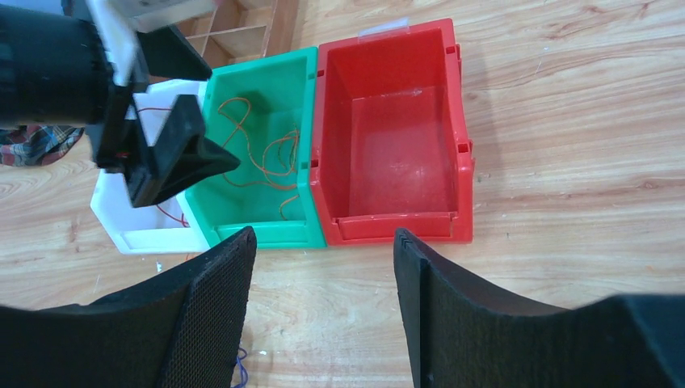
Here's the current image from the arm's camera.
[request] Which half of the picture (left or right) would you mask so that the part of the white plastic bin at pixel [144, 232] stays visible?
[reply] Right.
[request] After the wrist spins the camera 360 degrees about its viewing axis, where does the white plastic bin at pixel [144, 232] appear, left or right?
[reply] Left.
